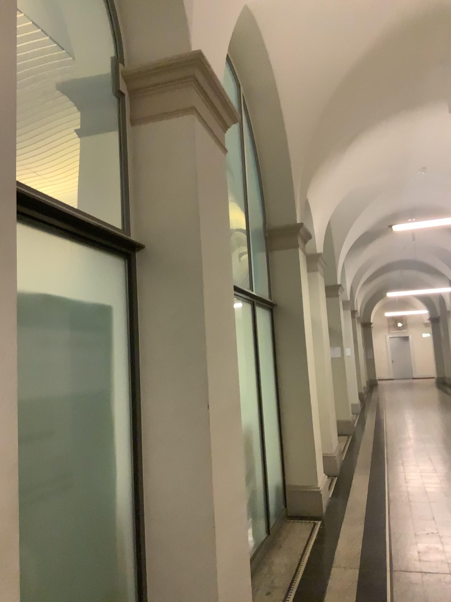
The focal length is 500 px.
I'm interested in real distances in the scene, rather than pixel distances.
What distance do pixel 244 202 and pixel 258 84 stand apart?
123 cm

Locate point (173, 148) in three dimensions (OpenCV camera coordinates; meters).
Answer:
(-0.24, -0.70, 2.41)

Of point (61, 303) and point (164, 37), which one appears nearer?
point (61, 303)

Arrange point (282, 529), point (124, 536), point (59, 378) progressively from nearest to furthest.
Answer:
point (59, 378)
point (124, 536)
point (282, 529)

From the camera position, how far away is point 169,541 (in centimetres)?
220

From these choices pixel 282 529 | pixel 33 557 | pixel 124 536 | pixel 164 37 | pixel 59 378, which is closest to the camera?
pixel 33 557

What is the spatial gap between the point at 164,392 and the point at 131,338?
0.96ft

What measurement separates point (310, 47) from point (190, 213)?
321 cm

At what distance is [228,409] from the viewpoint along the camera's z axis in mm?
2525

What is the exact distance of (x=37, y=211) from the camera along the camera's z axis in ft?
5.50

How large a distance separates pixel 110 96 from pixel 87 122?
11.4 inches

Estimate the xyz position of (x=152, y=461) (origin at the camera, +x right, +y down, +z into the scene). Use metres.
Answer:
(-0.32, 0.75, 2.27)

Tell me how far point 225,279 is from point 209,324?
1.05 feet

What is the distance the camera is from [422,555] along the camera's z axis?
3914 millimetres

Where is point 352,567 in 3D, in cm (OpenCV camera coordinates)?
(96, 204, 378)

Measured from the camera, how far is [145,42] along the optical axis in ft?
8.05

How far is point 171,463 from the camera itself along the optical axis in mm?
2248

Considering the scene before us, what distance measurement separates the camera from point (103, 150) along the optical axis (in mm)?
2330

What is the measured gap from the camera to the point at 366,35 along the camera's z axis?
15.9 ft

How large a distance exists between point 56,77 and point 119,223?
69 centimetres

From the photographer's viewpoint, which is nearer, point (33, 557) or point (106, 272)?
point (33, 557)

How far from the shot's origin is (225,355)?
252 cm
